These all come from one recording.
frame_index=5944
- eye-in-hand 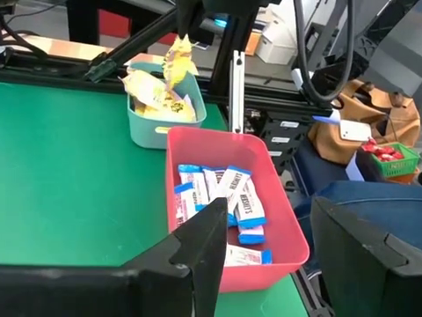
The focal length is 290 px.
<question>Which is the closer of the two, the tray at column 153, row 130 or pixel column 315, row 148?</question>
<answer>The tray at column 153, row 130.</answer>
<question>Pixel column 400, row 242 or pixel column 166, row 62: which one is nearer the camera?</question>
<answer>Pixel column 400, row 242.</answer>
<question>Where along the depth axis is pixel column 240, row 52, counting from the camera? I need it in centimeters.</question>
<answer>Around 48 cm.</answer>
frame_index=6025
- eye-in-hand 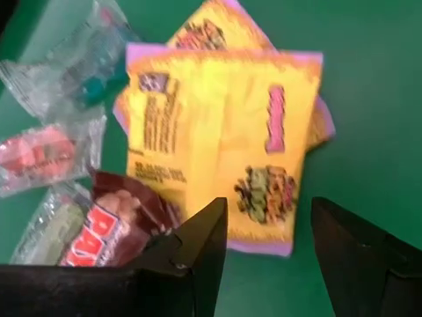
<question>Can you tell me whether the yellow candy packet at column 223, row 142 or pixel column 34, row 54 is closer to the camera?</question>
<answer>The yellow candy packet at column 223, row 142.</answer>
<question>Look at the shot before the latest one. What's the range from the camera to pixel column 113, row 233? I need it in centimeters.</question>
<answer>Around 30 cm.</answer>
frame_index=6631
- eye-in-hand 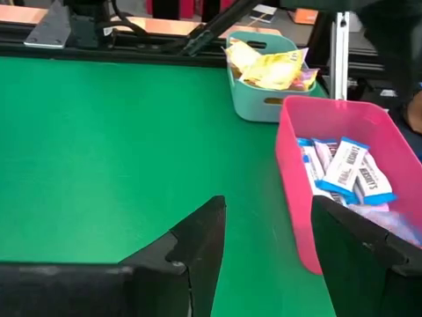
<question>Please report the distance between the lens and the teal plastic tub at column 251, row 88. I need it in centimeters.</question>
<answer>Around 34 cm.</answer>
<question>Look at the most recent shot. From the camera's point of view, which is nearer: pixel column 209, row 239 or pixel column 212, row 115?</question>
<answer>Pixel column 209, row 239.</answer>
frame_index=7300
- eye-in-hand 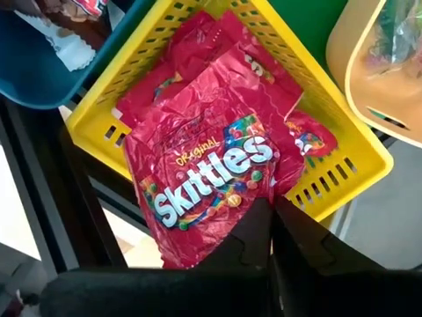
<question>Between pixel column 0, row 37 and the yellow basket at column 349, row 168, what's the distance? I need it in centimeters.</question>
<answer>Around 22 cm.</answer>
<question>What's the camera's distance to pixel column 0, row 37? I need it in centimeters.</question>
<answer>Around 16 cm.</answer>
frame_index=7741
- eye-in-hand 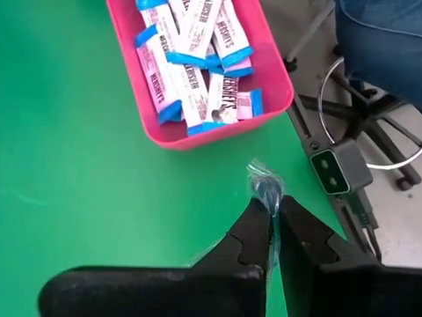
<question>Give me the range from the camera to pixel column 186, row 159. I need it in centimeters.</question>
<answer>Around 29 cm.</answer>
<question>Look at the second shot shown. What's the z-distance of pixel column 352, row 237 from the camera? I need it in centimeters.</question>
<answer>Around 7 cm.</answer>
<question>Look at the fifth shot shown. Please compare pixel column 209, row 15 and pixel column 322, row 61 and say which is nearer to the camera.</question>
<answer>Pixel column 209, row 15.</answer>
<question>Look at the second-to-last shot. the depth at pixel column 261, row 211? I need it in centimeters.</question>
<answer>Around 9 cm.</answer>
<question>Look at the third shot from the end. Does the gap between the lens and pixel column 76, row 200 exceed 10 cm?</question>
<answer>Yes.</answer>
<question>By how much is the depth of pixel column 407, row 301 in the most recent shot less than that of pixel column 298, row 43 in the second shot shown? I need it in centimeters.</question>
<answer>9 cm.</answer>
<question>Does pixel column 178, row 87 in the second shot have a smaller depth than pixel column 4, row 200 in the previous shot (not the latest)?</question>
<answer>Yes.</answer>
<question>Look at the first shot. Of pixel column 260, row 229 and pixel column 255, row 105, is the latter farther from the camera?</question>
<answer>Yes.</answer>
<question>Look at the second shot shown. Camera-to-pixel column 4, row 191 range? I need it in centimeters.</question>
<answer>Around 17 cm.</answer>
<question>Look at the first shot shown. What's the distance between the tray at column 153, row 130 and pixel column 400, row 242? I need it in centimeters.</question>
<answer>Around 34 cm.</answer>
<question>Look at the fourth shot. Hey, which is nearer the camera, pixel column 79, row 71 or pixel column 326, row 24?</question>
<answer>Pixel column 79, row 71.</answer>
